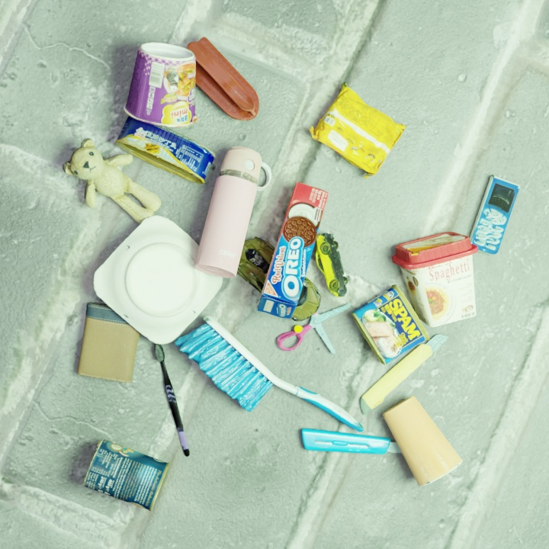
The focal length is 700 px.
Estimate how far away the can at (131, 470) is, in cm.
106.1
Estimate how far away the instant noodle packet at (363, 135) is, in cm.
111.2
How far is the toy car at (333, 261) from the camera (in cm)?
110.5
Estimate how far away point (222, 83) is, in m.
1.05
